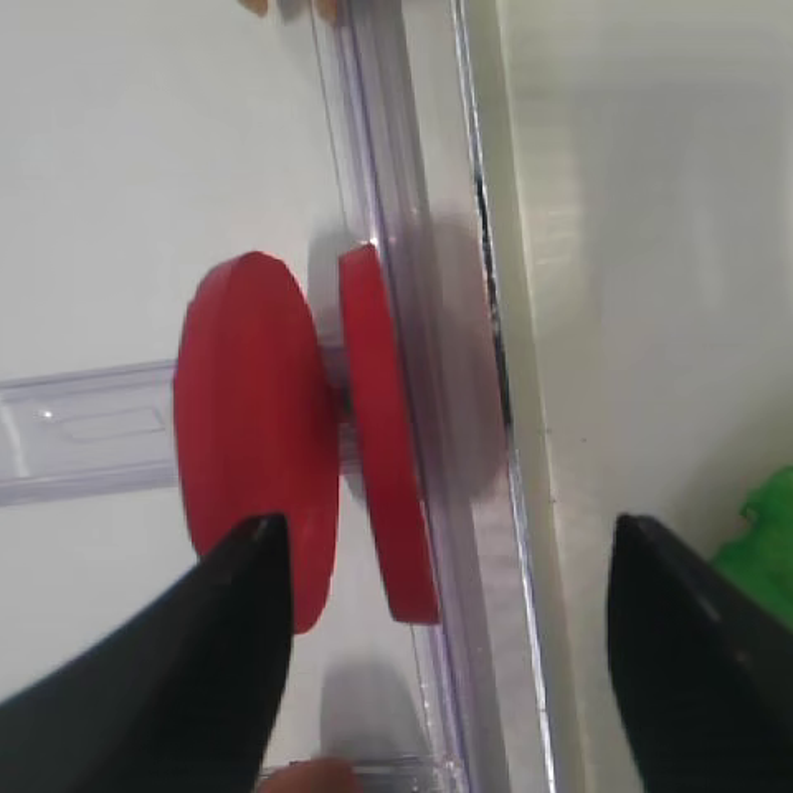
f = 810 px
- how far left-right is the white tray @ (656, 250) relative to the hand
Answer in a sentence.
- With respect to the gripper tips, the lateral displacement of the white tray @ (656, 250) is 5.4 cm right.
- What's the along-axis gap between the gripper tips and the white tray @ (656, 250)? Answer in a sentence.
- The white tray @ (656, 250) lies ahead of the gripper tips, along the gripper axis, by 10.0 cm.
- From what the wrist cam shows, up or down to be dead-on the white tray @ (656, 250)? Answer in a sentence.
- In the wrist camera frame, the gripper points at the white tray @ (656, 250) by going up.
